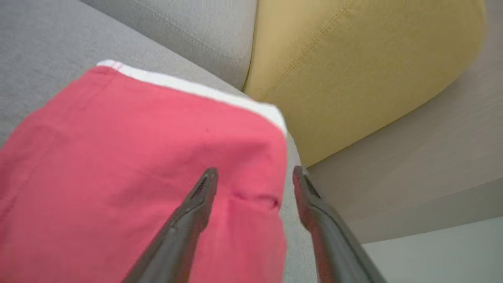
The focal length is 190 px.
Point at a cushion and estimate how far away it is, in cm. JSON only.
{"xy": [355, 59], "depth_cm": 31.9}
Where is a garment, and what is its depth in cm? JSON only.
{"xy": [107, 156], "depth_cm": 16.3}
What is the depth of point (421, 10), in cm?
26.4
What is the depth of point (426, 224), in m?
0.461
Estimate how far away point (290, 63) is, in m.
0.357
